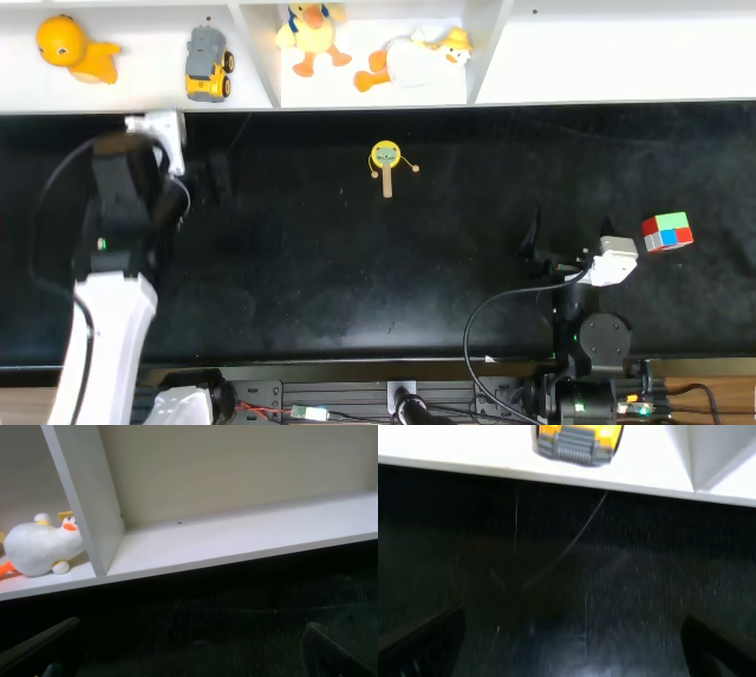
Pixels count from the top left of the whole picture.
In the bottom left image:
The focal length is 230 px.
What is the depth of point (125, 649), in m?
0.30
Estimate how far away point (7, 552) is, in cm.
30.0
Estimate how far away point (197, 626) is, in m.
0.31
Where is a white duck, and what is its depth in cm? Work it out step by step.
Position in the image: (41, 547)
Opposite edges: (21, 524), (30, 575)
Size in pixels = √((30 − 21)² + (575 − 524)²) = 52 px
True size ≈ 7.1 cm
Distance = focal length × true size ÷ size in pixels = 230 × 7.1 ÷ 52 = 31.4 cm
